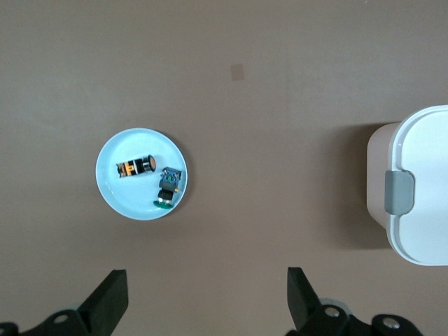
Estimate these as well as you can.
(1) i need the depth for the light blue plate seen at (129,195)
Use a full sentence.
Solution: Measured from the camera, the light blue plate seen at (129,195) is 564 mm away.
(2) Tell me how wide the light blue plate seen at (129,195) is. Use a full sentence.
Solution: The light blue plate seen at (129,195) has a width of 185 mm.
